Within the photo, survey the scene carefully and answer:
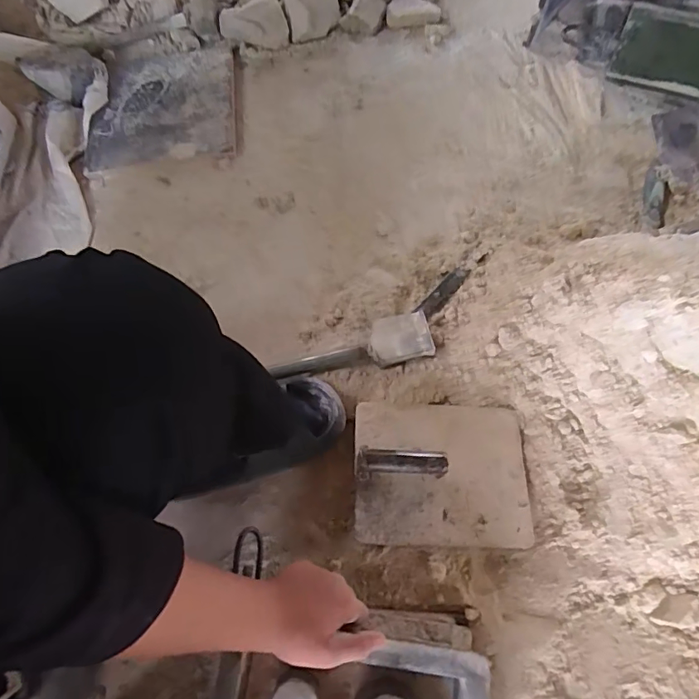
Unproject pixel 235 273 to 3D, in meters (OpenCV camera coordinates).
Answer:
(-0.170, -0.114, 0.730)

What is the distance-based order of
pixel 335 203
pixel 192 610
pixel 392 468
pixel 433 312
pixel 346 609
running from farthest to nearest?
1. pixel 335 203
2. pixel 433 312
3. pixel 392 468
4. pixel 346 609
5. pixel 192 610

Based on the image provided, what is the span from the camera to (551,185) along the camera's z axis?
0.76 m

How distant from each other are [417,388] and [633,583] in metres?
0.33

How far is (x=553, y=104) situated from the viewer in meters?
0.81

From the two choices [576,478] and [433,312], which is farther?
[433,312]

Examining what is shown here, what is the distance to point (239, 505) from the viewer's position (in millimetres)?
640

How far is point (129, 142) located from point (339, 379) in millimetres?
520

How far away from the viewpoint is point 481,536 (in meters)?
0.57

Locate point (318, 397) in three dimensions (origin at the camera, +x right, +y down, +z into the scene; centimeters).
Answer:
(-3.9, 6.1, 63.1)

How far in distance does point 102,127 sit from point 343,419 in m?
0.62

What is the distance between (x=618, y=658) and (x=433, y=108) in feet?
2.67

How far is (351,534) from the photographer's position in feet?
1.92

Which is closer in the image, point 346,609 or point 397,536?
point 346,609

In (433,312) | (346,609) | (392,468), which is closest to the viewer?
(346,609)

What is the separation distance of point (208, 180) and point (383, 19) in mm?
447

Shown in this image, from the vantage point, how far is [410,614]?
1.866ft

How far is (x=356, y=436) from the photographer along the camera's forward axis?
619 millimetres

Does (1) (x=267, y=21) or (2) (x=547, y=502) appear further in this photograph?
(1) (x=267, y=21)

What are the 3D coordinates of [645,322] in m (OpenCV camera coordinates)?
(0.319, -0.029, 0.528)

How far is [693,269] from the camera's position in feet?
1.68

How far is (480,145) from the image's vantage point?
0.79m

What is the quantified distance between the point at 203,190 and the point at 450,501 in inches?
23.46
